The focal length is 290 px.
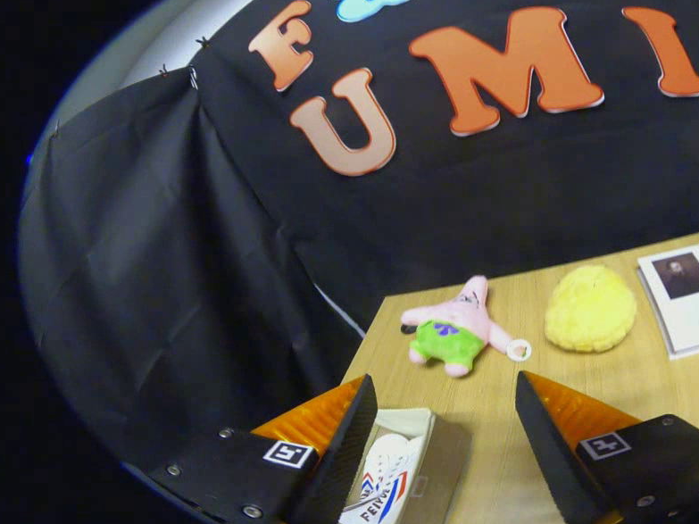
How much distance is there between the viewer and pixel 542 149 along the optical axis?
0.521 metres

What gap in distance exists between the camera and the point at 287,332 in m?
1.156

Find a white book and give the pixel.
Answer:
[693,299]

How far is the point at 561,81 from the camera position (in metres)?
0.385

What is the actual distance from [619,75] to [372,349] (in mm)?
1032

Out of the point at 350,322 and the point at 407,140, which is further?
the point at 350,322

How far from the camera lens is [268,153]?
3.329 feet

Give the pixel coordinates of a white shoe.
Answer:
(381, 484)

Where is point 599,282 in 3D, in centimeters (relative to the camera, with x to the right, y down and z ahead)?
(40.5, 4.2, 35.3)

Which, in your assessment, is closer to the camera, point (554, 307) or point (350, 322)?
point (554, 307)

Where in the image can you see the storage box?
(434, 470)

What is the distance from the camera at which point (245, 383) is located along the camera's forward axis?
0.935 meters

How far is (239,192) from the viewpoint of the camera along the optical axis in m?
1.112

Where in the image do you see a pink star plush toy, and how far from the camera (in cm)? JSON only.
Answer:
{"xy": [455, 328], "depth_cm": 55.1}

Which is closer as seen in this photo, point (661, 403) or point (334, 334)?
point (661, 403)

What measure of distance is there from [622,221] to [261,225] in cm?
124.4

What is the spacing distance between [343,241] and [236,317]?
1.711ft

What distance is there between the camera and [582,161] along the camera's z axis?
476 millimetres

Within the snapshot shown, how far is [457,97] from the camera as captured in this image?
55.0 centimetres

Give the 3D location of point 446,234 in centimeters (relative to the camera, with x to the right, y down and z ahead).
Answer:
(29.0, -9.7, 84.3)

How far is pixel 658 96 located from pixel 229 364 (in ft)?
4.970
